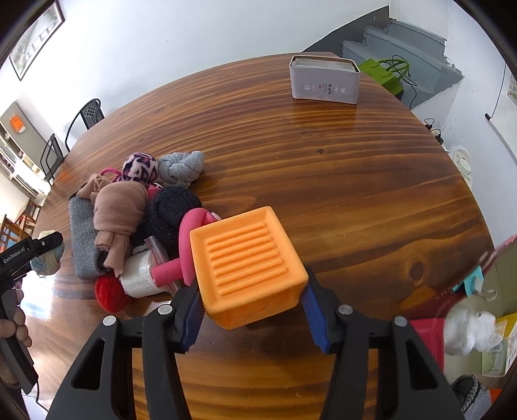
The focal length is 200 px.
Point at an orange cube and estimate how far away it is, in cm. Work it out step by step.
Pixel: (252, 274)
Edge pixels: (198, 283), (295, 251)
Size in pixels = √((295 − 198)² + (283 − 251)²) = 102 px
True size ≈ 5.4 cm
Depth = focal length × true size / size in pixels = 200 × 5.4 / 102 = 10.6 cm
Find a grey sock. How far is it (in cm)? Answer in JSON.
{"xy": [89, 258], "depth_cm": 12.8}
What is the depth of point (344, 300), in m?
0.13
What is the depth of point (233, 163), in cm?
22.1
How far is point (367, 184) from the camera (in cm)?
17.5
